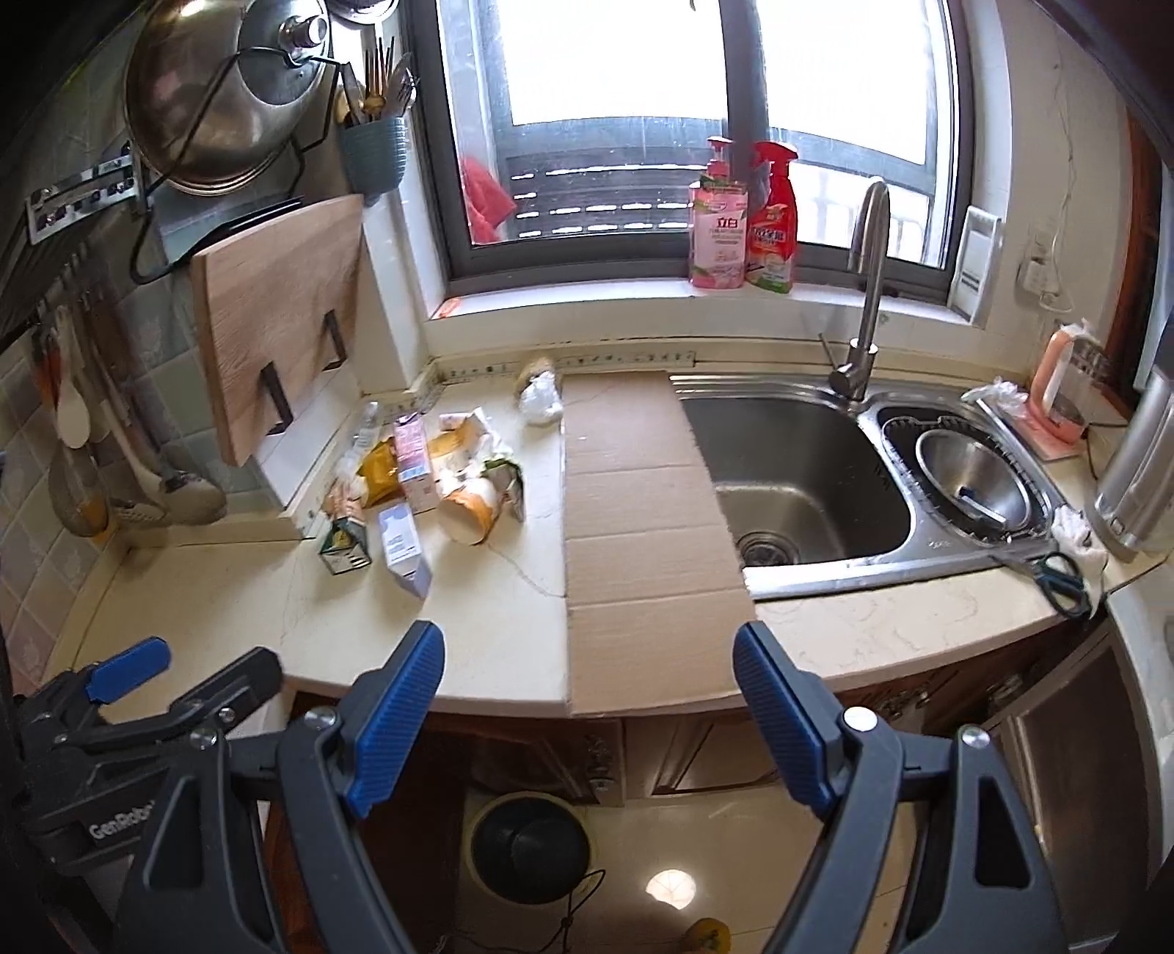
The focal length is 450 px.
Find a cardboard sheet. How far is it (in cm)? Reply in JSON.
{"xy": [658, 601], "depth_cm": 38.0}
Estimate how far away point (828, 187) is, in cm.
62.3
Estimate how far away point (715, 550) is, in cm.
41.7
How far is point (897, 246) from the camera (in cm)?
67.6
